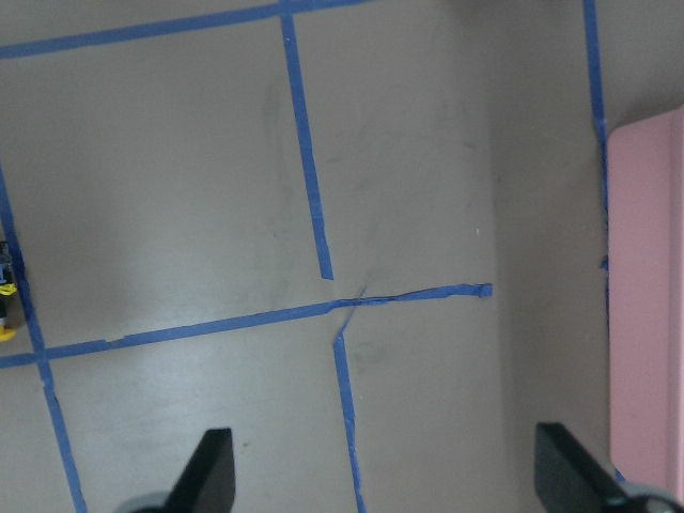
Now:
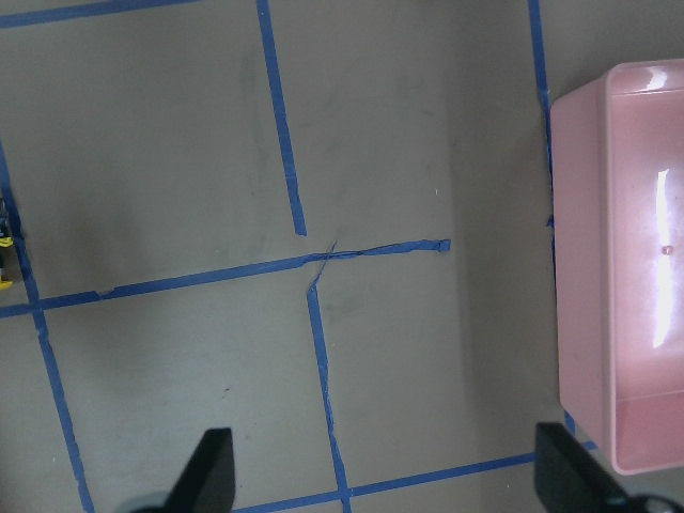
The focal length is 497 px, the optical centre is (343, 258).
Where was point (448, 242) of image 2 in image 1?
[489, 286]
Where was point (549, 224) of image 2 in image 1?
[603, 267]
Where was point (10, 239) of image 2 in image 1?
[13, 286]
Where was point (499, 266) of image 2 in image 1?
[546, 313]
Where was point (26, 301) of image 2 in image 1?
[30, 351]
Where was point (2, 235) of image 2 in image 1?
[4, 282]
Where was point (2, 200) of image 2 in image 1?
[5, 243]
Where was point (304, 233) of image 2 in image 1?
[330, 277]
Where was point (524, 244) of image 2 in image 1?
[574, 288]
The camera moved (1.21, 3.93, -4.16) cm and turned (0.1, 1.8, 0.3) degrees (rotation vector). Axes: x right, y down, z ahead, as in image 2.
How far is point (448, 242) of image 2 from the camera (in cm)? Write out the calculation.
In image 1: (489, 286)
Lens distortion: small
Without the rotation = (489, 286) rotated by (-0.1, -1.8, -0.3) degrees = (472, 286)
Disparity in y = 286 - 242 = 44 px
Pixels from centre = 286 - 258 = 28 px
Depth = (focal length × move down - pixels from centre × move ahead) / disparity = (497 × 3.93 - 28 × (-4.16)) / 44 = (1953.21 - (-116.48)) / 44 = 2069.69 / 44 = 47.0 cm
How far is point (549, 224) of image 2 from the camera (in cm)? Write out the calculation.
In image 1: (603, 267)
Lens distortion: small
Without the rotation = (603, 267) rotated by (-0.1, -1.8, -0.3) degrees = (583, 266)
Disparity in y = 266 - 224 = 42 px
Pixels from centre = 266 - 258 = 8 px
Depth = (focal length × move down - pixels from centre × move ahead) / disparity = (497 × 3.93 - 8 × (-4.16)) / 42 = (1953.21 - (-33.28)) / 42 = 1986.49 / 42 = 47.3 cm
